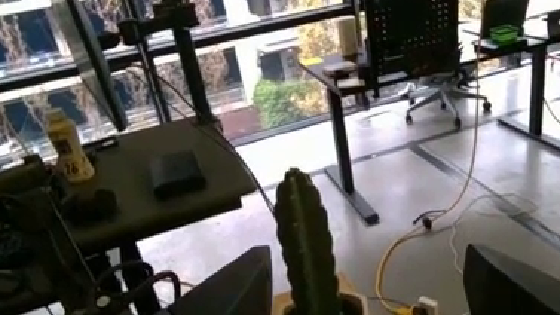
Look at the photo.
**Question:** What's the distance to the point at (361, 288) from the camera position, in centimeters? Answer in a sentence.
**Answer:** Measured from the camera, the point at (361, 288) is 213.0 centimeters away.

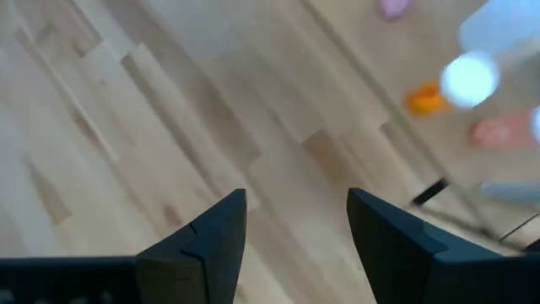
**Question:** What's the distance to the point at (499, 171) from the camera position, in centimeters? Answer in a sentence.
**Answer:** Measured from the camera, the point at (499, 171) is 19.6 centimeters away.

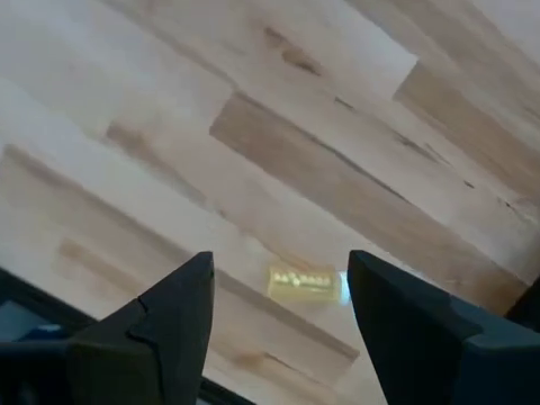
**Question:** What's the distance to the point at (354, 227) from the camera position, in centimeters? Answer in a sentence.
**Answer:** Measured from the camera, the point at (354, 227) is 29.7 centimeters away.

